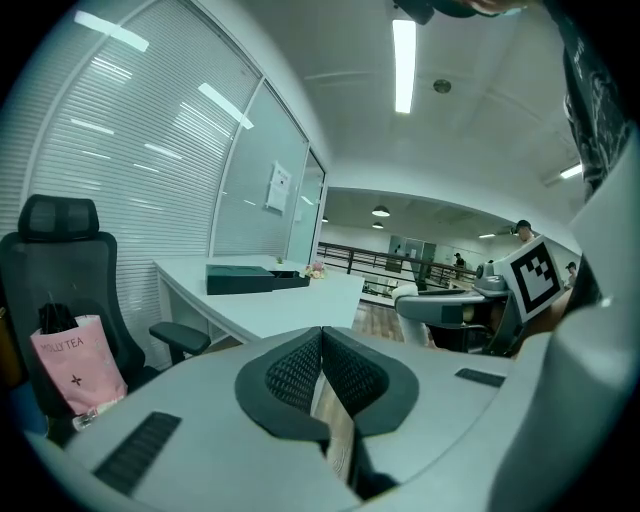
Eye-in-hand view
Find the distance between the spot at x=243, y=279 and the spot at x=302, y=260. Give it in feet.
7.3

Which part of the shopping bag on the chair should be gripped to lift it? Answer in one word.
Handles

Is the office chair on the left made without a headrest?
No, it has a headrest.

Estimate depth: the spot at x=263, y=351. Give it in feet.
0.2

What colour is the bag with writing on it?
Pink, with a black top

